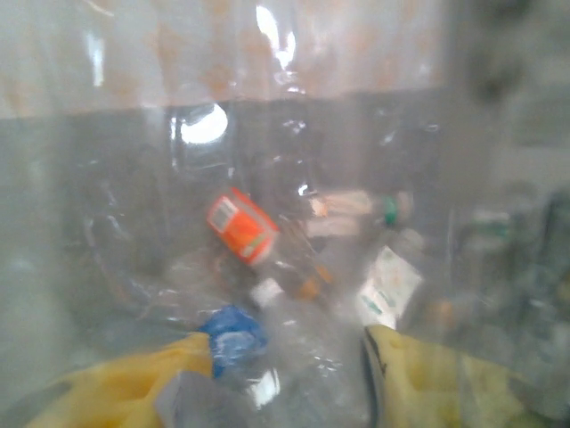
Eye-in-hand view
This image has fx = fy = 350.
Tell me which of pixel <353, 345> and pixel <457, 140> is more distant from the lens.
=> Pixel <457, 140>, I'd say.
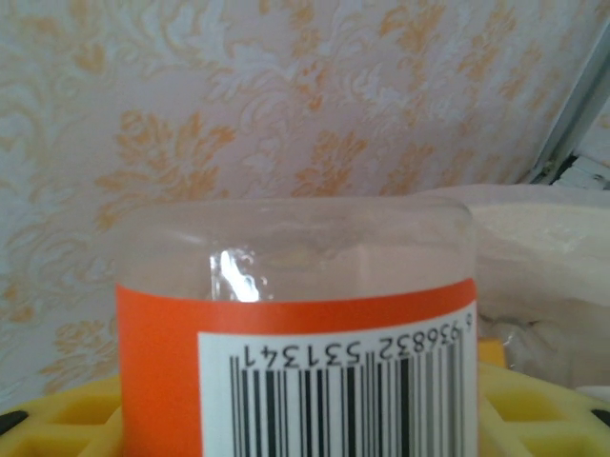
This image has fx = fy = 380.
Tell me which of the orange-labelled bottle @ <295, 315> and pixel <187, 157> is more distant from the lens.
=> Pixel <187, 157>, I'd say.
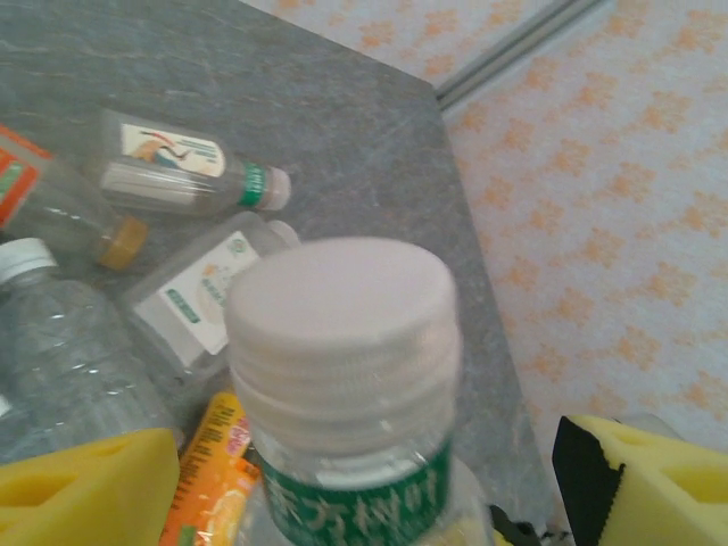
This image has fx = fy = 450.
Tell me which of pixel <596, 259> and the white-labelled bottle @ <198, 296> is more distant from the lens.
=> Pixel <596, 259>, I'd say.
